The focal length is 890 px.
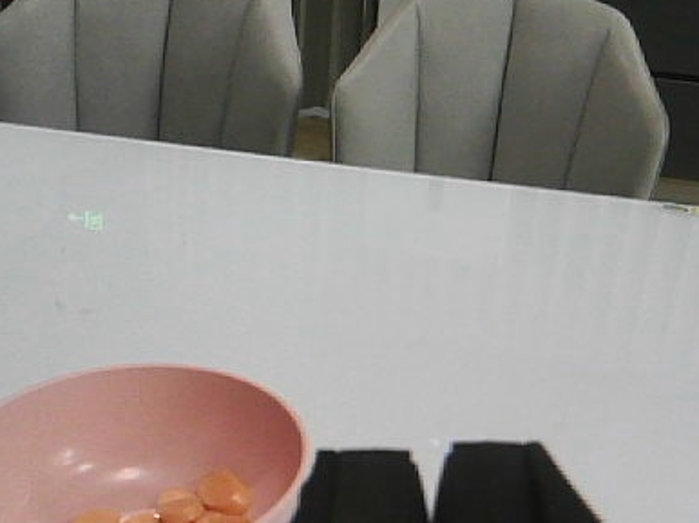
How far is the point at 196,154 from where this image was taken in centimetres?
91.9

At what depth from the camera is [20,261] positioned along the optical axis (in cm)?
65.1

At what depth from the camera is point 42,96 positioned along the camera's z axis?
1.372 meters

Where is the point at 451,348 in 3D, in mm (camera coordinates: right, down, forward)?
(66, 56, 572)

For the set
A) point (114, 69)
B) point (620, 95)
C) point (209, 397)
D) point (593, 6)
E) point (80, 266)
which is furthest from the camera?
point (114, 69)

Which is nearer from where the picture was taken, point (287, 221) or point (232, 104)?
point (287, 221)

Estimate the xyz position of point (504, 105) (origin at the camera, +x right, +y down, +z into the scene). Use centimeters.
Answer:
(23.2, -23.3, 132.5)

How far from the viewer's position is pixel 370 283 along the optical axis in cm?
65.6

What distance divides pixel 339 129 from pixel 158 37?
1.178ft

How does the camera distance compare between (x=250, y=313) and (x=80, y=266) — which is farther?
(x=80, y=266)

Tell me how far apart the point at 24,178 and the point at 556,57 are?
2.570 ft

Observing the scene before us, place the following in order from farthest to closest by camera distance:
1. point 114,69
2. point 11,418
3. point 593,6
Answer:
1. point 114,69
2. point 593,6
3. point 11,418

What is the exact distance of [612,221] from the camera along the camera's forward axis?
82.2cm

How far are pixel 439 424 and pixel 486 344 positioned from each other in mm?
105

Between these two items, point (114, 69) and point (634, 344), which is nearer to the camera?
point (634, 344)

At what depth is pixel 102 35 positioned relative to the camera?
1.396 metres

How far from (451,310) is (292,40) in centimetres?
79.4

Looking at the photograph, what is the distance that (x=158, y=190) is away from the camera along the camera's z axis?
81.1 centimetres

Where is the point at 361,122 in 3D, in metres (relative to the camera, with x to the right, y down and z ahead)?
(0.017, -0.197, 1.261)

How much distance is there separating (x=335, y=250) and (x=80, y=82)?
2.757ft

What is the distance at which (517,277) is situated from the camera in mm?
686

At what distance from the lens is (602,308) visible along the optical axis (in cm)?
64.4

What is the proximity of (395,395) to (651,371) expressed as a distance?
0.565 feet
